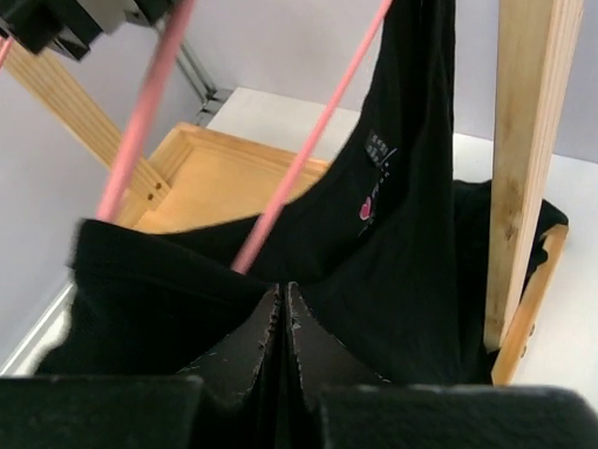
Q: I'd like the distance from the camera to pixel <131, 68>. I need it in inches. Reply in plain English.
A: In this image, the depth of pixel <131, 68> is roughly 29.3 inches.
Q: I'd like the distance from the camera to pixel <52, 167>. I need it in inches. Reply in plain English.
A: In this image, the depth of pixel <52, 167> is roughly 27.1 inches.
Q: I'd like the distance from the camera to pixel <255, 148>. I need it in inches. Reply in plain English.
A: In this image, the depth of pixel <255, 148> is roughly 26.1 inches.
